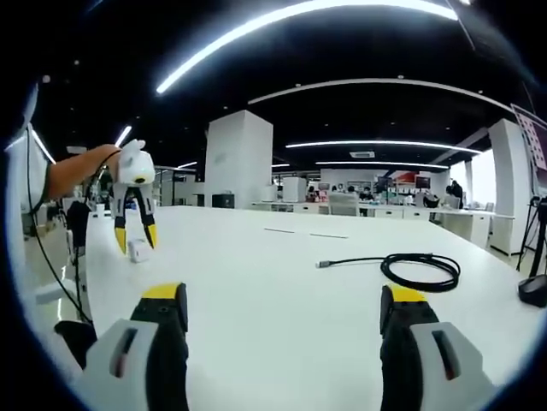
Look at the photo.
Between the point at (260,261) and the point at (274,236), the one that comes first in depth is the point at (260,261).
The point at (216,61) and the point at (243,303) differ in depth, and the closer of them is the point at (243,303).
Between the point at (243,303) and the point at (238,127), the distance is 3659 mm.
The range from the camera to the point at (402,285) is 203 mm.
Measured from the camera, the point at (238,127) is 3275 mm away.
